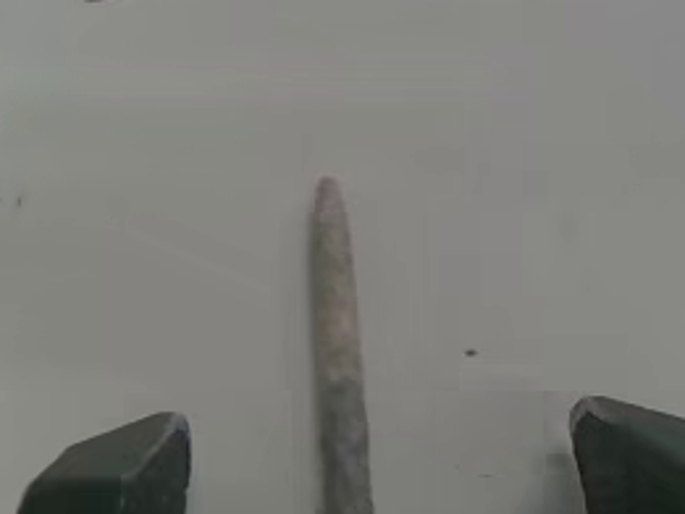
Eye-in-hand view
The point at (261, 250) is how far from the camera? 4.9 inches or so.
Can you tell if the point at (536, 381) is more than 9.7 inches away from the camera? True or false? False
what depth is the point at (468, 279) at It's about 4.8 inches away.
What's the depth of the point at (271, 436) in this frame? Somewhere near 4.2 inches.
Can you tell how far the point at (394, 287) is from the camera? Close to 4.8 inches.
